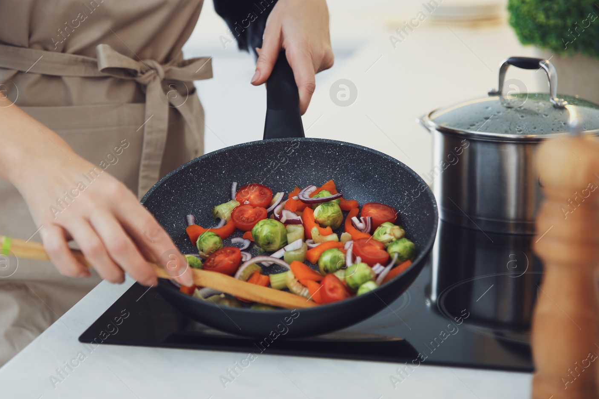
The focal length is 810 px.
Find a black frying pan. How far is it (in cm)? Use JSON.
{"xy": [284, 174], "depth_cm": 87.3}
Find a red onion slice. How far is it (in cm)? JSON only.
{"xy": [261, 260], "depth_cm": 72.1}
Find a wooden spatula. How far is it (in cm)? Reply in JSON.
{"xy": [198, 274], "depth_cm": 63.8}
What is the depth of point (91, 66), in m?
0.88
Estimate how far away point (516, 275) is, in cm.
72.7
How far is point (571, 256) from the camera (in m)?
0.49
